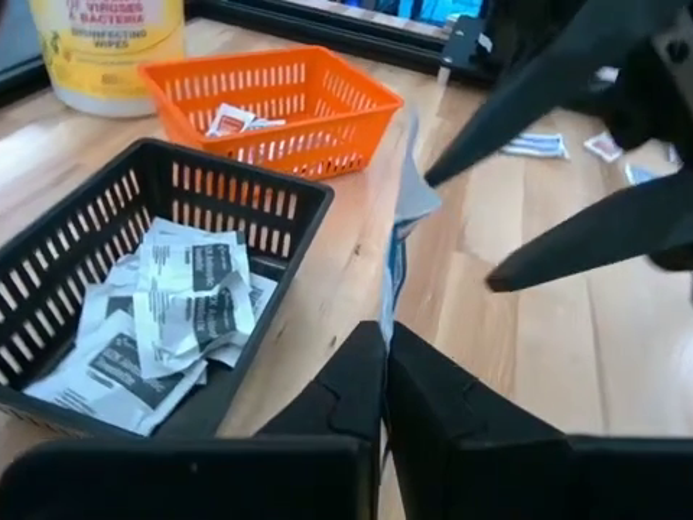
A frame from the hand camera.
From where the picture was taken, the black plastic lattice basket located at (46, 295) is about 20.6 centimetres away.
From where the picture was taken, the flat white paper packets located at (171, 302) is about 21.1 centimetres away.
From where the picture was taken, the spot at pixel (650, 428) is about 23.2 centimetres away.
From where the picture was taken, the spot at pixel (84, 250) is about 22.4 centimetres away.
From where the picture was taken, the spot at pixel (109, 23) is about 32.5 centimetres away.
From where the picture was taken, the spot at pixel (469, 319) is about 26.8 centimetres away.
